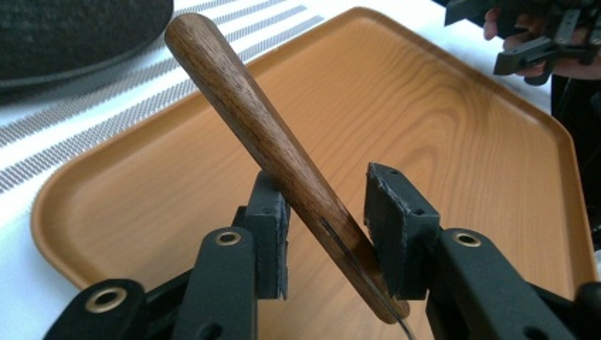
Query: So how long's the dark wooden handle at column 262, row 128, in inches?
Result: 4 in
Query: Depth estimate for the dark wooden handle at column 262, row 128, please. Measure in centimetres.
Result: 8 cm
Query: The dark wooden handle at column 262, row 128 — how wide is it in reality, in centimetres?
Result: 1 cm
